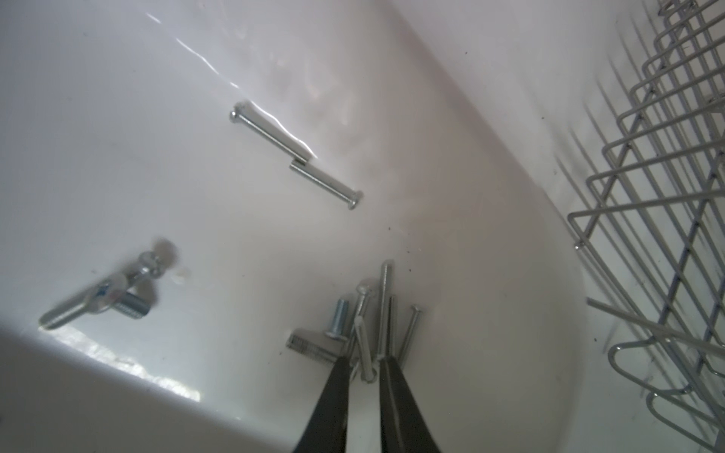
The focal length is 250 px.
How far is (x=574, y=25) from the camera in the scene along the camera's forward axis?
188mm

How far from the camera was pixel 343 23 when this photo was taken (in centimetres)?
11.7

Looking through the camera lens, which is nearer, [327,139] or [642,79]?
[327,139]

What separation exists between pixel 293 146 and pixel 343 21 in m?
0.060

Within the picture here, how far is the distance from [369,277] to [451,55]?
12.4 cm

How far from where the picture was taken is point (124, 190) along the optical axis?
8.8 centimetres

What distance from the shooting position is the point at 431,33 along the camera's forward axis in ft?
0.454

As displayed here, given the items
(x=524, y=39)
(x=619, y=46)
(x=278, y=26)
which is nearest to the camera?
(x=278, y=26)

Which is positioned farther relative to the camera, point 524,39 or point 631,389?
point 631,389

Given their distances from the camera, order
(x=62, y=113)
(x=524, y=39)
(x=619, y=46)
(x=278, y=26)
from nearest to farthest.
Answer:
(x=62, y=113) < (x=278, y=26) < (x=524, y=39) < (x=619, y=46)

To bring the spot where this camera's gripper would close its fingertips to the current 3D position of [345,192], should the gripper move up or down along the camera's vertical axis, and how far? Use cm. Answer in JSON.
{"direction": "up", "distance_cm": 6.4}

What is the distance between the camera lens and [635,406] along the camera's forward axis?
0.738ft

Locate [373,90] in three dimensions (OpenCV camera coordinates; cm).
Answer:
(0.5, -6.1, 12.3)

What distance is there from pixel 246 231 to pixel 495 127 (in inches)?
6.02

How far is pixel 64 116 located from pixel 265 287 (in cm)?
8.3

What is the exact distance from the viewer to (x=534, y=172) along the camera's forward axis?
0.172m

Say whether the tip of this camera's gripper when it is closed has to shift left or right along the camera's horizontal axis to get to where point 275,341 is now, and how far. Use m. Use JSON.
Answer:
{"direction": "left", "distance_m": 0.038}

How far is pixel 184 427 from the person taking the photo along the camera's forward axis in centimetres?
9.6

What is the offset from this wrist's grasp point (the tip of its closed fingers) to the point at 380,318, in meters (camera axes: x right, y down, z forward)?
(0.008, -0.008, 0.028)

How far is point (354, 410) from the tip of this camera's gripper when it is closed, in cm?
4.2

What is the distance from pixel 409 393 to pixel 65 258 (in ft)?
0.383

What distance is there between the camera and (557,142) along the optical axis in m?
0.182

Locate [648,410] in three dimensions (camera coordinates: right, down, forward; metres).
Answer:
(0.264, 0.161, 0.234)

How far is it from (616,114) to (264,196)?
0.919 feet

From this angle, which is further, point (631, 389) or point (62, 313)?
point (631, 389)

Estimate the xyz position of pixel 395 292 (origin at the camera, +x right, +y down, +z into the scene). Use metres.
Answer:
(0.016, 0.032, 0.127)

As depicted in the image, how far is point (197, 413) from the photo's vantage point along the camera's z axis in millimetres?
97
